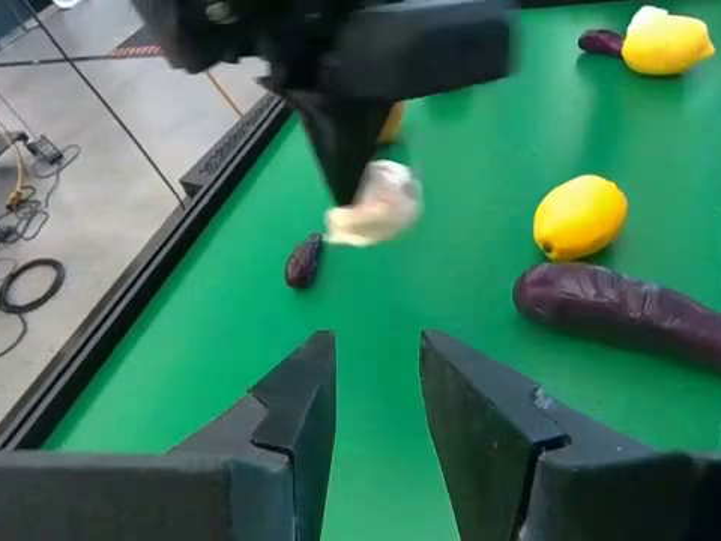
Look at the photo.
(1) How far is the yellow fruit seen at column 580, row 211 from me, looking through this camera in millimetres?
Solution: 315 mm
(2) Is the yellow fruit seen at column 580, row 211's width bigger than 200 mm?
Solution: no
